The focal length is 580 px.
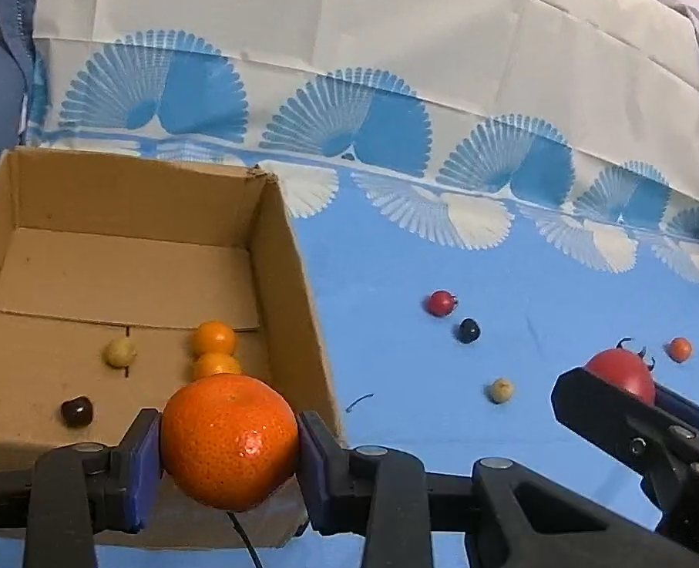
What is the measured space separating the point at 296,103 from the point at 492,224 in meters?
0.363

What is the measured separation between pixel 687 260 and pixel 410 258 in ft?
2.282

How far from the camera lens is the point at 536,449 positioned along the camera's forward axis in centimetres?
58.5

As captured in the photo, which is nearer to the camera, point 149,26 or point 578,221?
point 149,26

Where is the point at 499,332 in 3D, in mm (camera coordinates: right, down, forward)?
(194, 61, 719)

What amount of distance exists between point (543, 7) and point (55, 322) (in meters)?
0.850

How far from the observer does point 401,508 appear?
0.277 feet

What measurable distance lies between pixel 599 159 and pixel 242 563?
91.9cm

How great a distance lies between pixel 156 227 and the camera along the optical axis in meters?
0.601

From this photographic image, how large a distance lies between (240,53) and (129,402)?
1.725 ft

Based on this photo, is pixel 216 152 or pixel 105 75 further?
pixel 216 152

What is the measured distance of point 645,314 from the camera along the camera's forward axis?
0.865m

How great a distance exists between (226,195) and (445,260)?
33.8 centimetres

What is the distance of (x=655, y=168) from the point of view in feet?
3.380

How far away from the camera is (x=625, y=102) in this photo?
94.8cm

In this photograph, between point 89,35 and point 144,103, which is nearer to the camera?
point 89,35

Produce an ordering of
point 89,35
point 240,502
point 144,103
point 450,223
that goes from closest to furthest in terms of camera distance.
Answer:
point 240,502, point 89,35, point 144,103, point 450,223

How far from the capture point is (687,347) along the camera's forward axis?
0.787 meters

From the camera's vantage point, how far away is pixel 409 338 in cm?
66.1

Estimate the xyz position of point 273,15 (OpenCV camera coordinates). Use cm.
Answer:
(-9.4, -37.7, 73.8)

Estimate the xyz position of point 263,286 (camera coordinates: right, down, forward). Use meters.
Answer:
(-0.088, 0.002, 0.580)

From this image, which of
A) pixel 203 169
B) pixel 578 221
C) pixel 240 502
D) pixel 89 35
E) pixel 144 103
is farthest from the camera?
pixel 578 221

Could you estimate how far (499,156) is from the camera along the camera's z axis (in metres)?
0.944
